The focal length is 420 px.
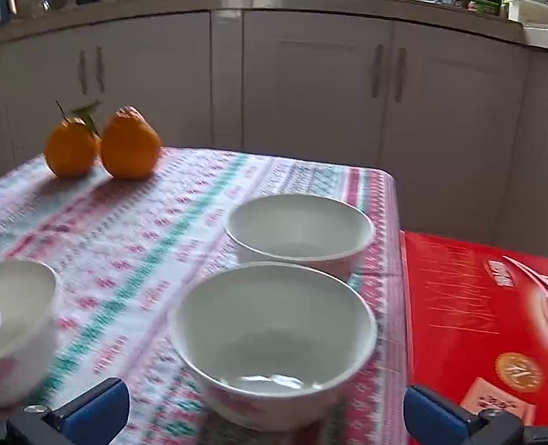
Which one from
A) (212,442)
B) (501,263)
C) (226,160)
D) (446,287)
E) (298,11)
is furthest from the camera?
(298,11)

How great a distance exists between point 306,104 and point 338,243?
2.761 ft

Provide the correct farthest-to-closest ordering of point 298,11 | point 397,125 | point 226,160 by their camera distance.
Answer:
point 397,125, point 298,11, point 226,160

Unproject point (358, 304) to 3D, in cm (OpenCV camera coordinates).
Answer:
(4.8, 4.6, 23.6)

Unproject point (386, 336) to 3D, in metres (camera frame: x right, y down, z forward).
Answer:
(0.079, 0.078, 0.285)

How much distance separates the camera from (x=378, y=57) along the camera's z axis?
1025mm

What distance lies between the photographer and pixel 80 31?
3.569 ft

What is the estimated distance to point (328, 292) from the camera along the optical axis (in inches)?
9.99

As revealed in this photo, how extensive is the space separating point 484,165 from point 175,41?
2.983ft

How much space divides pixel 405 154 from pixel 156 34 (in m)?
0.755

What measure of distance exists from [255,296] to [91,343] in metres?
0.120

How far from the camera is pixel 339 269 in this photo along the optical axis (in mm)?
285

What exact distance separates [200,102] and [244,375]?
3.359 ft

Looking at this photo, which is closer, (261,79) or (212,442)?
(212,442)

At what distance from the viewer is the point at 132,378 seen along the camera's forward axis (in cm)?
24.2

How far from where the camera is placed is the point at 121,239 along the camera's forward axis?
0.401m

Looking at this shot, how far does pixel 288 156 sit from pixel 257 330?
37.91 inches

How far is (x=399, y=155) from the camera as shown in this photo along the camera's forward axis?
113.1 centimetres

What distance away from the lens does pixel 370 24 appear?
989mm

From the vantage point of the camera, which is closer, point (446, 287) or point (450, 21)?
point (446, 287)

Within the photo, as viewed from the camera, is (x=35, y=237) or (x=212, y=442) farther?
(x=35, y=237)

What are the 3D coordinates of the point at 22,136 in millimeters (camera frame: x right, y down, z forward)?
(-853, -324, 1272)

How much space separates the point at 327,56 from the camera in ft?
3.437
